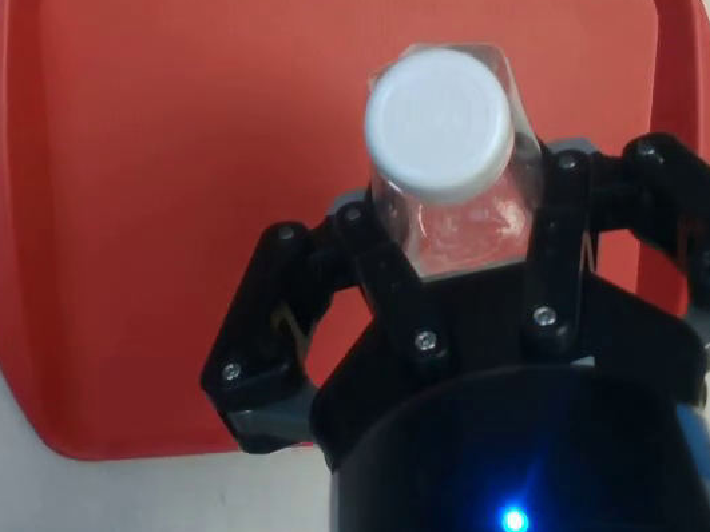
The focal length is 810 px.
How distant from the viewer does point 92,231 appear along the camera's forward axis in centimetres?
42.1

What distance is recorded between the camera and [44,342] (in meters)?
0.417

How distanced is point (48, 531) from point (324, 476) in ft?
0.504

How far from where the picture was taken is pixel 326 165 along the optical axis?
0.432m

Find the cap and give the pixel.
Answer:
(439,128)

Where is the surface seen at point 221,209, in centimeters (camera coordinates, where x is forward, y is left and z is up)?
(42.8, 7.0, 3.0)

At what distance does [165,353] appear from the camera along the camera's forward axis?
17.36 inches

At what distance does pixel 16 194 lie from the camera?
390 mm

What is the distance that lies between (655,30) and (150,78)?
27.0 cm

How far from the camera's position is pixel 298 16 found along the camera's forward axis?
0.413 meters

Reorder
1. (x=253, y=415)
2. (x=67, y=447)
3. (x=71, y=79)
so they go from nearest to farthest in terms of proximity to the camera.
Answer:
1. (x=253, y=415)
2. (x=71, y=79)
3. (x=67, y=447)

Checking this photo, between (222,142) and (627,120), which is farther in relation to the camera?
(627,120)

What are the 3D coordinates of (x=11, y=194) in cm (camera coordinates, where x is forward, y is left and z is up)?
(38.7, 16.2, 3.4)

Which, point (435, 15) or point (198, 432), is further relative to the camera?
point (198, 432)

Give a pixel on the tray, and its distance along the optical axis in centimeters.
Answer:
(170, 185), 42.2 centimeters

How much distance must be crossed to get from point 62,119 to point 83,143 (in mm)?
15

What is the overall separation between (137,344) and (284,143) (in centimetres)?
13.3

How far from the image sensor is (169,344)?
440 millimetres

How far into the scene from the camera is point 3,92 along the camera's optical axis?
379 mm
